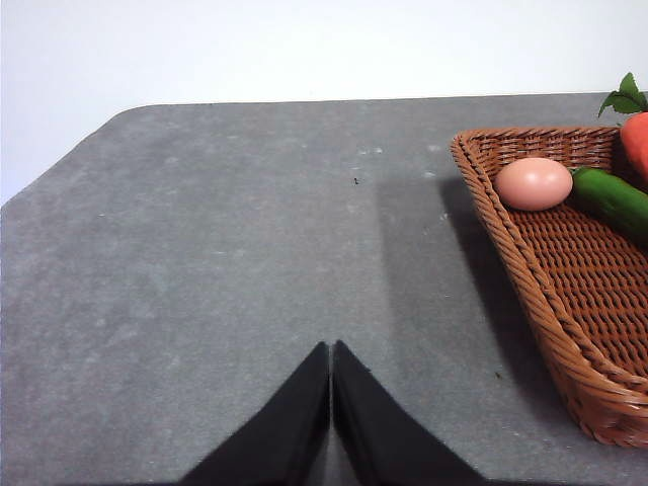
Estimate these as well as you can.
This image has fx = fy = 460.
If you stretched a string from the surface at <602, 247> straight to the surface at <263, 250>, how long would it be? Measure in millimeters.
The actual distance between the surface at <602, 247> and the surface at <263, 250> is close to 255 millimeters.
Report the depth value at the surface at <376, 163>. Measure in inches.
The camera sees the surface at <376, 163> at a depth of 19.9 inches.
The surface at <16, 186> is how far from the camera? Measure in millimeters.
The surface at <16, 186> lies at roughly 766 millimeters from the camera.
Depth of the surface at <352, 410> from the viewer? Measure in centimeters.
The surface at <352, 410> has a depth from the camera of 8.6 centimeters.
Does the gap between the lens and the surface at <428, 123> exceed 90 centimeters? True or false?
false
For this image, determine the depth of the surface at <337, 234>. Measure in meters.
From the lens, the surface at <337, 234> is about 0.386 meters away.
